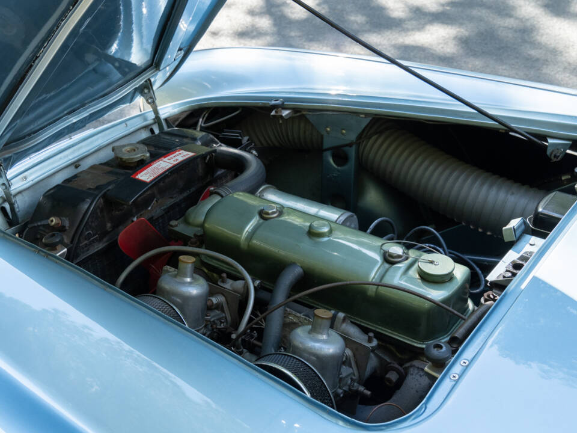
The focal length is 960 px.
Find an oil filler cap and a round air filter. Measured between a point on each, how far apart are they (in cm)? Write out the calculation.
Oil filler cap: at (436, 267), depth ≈ 152.5 cm
Round air filter: at (297, 375), depth ≈ 132.2 cm
Offset in the image plane ≈ 26.3 cm
Depth offset = 152.5 - 132.2 = 20.3 cm
Distance = √(offset in the image plane² + depth offset²) = √(26.3² + 20.3²) = 33.2 cm
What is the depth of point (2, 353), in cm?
128.8
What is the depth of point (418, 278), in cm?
152.8
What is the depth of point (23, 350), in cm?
128.8
